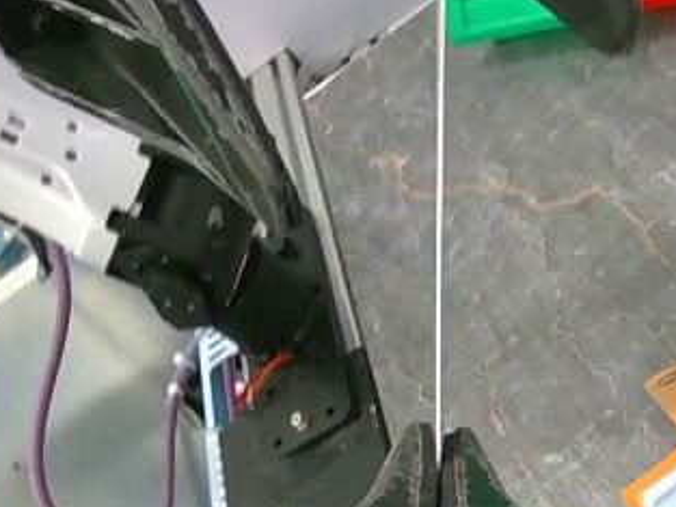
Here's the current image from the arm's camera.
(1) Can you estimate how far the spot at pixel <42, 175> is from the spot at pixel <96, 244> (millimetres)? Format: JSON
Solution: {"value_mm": 43}
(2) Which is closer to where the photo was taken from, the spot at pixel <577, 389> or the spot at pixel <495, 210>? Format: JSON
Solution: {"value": "spot at pixel <577, 389>"}
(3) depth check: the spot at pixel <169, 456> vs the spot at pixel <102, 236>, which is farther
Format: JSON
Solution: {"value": "spot at pixel <169, 456>"}
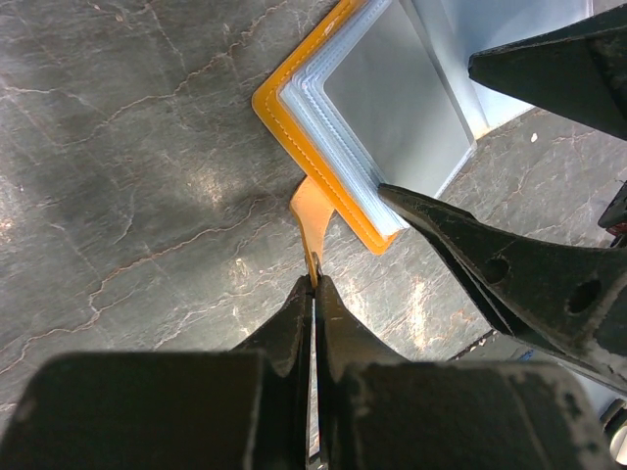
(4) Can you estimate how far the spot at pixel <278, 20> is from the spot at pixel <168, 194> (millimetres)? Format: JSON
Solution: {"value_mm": 75}
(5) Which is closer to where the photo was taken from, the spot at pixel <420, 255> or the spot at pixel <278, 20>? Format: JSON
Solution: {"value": "spot at pixel <278, 20>"}
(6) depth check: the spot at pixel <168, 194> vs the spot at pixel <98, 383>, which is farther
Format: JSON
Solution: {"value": "spot at pixel <168, 194>"}
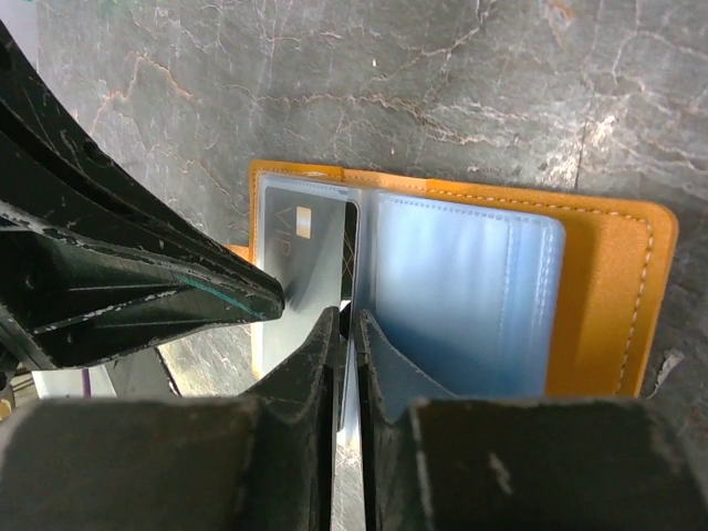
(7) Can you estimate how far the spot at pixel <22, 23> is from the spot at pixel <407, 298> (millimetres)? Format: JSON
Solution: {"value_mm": 598}
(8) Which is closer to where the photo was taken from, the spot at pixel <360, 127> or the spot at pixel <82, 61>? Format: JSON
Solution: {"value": "spot at pixel <360, 127>"}
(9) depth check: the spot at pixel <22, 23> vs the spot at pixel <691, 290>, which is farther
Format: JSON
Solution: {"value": "spot at pixel <22, 23>"}
